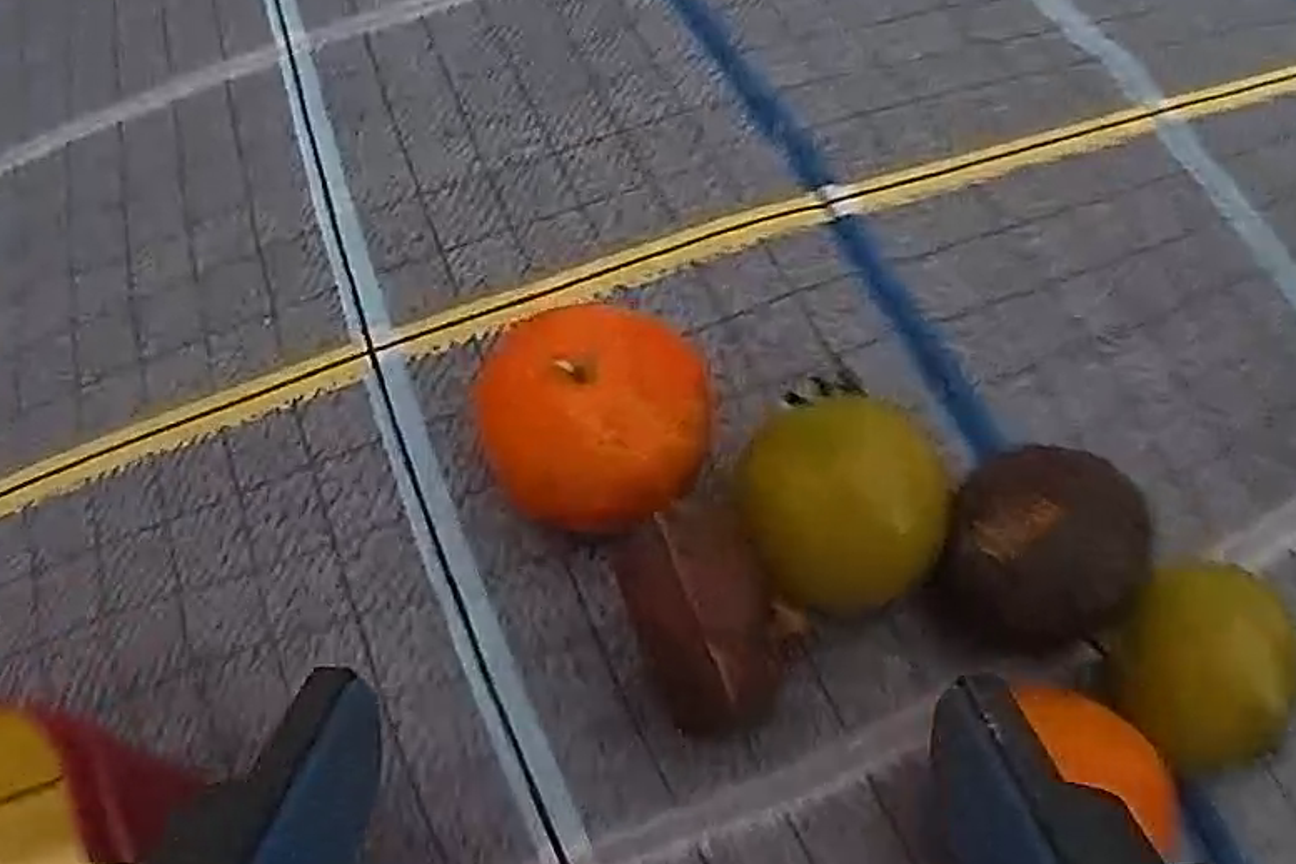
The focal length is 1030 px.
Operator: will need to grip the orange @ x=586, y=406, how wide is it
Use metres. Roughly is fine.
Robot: Probably around 0.04 metres.
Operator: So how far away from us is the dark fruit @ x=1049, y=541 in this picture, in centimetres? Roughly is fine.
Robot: Estimated at 16 centimetres.
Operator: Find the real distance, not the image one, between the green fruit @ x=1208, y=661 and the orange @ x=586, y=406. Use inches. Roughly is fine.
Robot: Around 4 inches.
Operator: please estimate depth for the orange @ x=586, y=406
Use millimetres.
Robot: Close to 160 millimetres.
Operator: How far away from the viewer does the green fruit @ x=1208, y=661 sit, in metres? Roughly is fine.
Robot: About 0.14 metres from the camera.
